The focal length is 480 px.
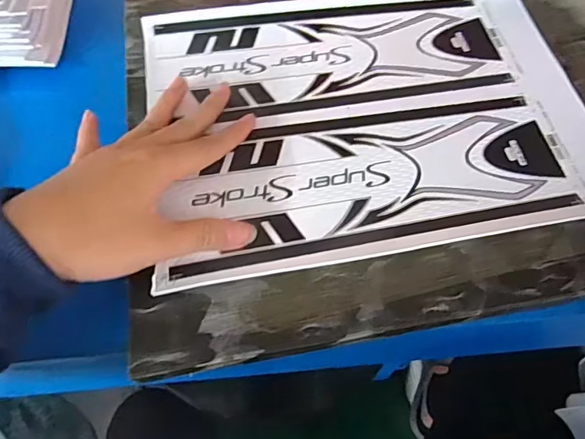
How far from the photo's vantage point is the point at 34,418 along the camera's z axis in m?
0.754

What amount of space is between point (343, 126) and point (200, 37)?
0.464 ft

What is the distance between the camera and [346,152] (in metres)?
0.332

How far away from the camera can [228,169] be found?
32.5 centimetres

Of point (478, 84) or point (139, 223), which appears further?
point (478, 84)

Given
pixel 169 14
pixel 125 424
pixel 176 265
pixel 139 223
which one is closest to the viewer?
pixel 139 223

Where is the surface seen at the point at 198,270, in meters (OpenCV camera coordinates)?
(-0.056, 0.030, 0.292)

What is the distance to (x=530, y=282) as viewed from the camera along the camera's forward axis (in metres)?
0.289

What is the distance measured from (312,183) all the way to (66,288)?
0.515ft

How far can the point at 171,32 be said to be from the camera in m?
0.386

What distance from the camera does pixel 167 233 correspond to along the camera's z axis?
26.9 cm

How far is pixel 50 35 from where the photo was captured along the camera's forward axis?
1.325 ft

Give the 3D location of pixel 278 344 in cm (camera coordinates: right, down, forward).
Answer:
(-0.8, 7.0, 27.3)

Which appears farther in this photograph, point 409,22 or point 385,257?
point 409,22

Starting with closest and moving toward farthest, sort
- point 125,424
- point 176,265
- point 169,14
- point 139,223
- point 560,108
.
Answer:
1. point 139,223
2. point 176,265
3. point 560,108
4. point 169,14
5. point 125,424

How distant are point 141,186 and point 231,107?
0.357ft

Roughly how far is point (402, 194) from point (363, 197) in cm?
2.7

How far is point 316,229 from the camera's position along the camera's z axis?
11.93 inches

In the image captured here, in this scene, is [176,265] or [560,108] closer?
[176,265]

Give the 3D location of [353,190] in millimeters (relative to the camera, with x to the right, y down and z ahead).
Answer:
(41, -19, 318)

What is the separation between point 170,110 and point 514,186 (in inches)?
9.58

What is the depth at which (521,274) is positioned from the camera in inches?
11.40

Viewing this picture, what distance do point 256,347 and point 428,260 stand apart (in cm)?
11.7
